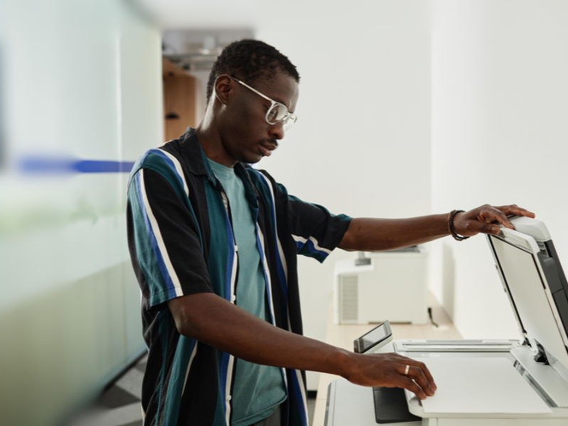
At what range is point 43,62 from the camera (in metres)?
2.47

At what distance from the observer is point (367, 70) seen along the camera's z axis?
3.28m

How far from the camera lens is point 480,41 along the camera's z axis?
197 cm

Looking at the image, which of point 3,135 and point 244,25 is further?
point 244,25

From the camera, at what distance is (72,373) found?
2730mm

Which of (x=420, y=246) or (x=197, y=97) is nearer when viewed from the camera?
(x=420, y=246)

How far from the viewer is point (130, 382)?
3.31 meters

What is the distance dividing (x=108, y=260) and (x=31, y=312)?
0.80 meters

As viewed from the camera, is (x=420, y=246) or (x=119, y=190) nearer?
(x=420, y=246)

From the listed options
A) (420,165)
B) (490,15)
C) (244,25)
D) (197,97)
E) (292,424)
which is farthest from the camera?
(197,97)

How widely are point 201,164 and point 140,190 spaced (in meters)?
0.17

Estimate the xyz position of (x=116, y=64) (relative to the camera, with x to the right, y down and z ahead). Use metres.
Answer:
(-1.04, -0.92, 3.28)

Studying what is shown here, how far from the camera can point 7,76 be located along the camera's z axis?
2.21 metres

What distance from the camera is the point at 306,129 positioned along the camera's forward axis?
132 inches

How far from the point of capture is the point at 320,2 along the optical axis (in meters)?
3.21

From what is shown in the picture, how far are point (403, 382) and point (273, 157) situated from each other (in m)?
2.69

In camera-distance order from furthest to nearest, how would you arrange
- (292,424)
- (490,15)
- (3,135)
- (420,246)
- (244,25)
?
(244,25)
(420,246)
(3,135)
(490,15)
(292,424)

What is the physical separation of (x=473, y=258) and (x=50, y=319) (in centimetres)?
194

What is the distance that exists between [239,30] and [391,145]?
190 cm

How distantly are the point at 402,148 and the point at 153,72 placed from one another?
1946 millimetres

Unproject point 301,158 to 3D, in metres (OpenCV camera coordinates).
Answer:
(0.12, -0.35, 3.37)

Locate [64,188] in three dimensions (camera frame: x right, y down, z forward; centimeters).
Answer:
(-109, -12, 266)

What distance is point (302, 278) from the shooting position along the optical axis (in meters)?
3.36
